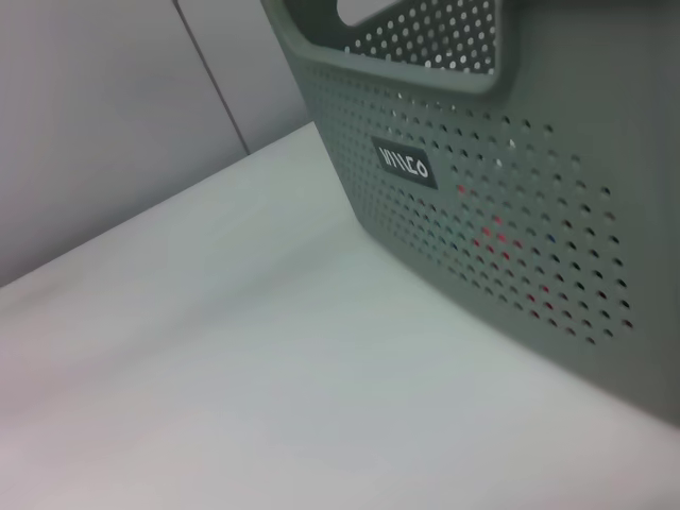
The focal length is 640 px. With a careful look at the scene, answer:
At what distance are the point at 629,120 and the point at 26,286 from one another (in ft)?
1.97

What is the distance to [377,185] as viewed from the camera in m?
0.37

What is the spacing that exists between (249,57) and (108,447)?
1.437ft

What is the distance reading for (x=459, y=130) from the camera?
265 millimetres

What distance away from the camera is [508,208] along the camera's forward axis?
26.5 cm

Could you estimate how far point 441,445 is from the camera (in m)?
0.31

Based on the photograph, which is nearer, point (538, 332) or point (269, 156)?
point (538, 332)

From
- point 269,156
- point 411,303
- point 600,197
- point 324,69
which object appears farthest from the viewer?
point 269,156

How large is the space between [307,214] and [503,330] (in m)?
0.24

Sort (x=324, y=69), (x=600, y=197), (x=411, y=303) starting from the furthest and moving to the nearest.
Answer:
(x=411, y=303), (x=324, y=69), (x=600, y=197)

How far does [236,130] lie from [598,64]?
564 millimetres

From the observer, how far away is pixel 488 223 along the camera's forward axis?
28.5cm

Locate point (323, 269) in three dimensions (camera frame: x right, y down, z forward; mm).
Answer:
(-17, 8, 467)

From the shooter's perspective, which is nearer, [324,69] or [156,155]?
[324,69]

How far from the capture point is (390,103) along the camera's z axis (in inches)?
11.70

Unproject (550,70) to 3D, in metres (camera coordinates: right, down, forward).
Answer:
(0.063, -0.058, 0.200)

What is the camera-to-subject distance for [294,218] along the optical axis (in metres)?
0.55

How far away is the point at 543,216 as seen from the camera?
0.816 ft

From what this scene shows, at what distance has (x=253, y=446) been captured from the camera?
0.35m

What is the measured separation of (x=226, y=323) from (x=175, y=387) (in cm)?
5.9

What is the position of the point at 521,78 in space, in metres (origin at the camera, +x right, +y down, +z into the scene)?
(0.057, -0.059, 0.211)

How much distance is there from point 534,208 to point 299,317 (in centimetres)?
21.6

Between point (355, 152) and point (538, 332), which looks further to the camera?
point (355, 152)
